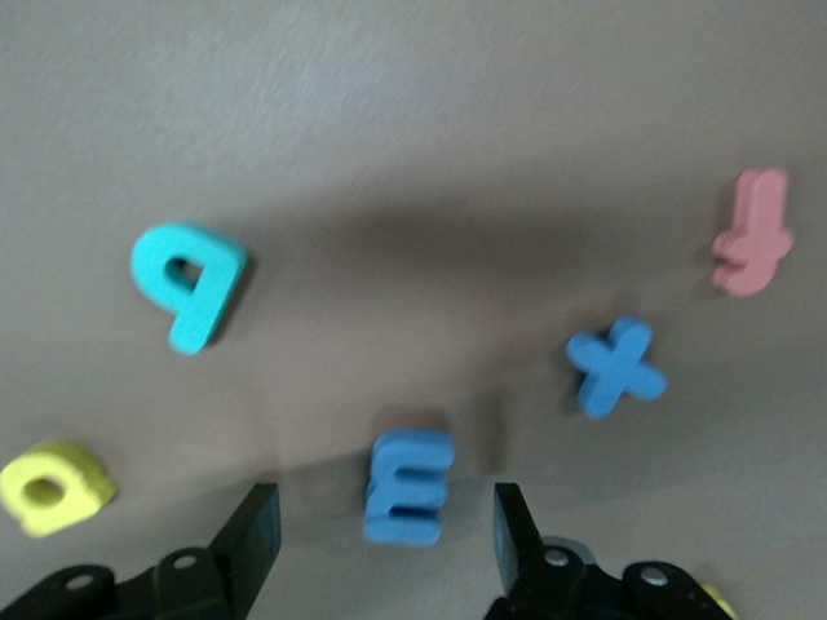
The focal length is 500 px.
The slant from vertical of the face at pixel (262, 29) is 90 deg.
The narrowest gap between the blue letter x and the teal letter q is 93 millimetres.
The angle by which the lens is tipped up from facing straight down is 16 deg.
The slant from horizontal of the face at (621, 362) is 2 deg.
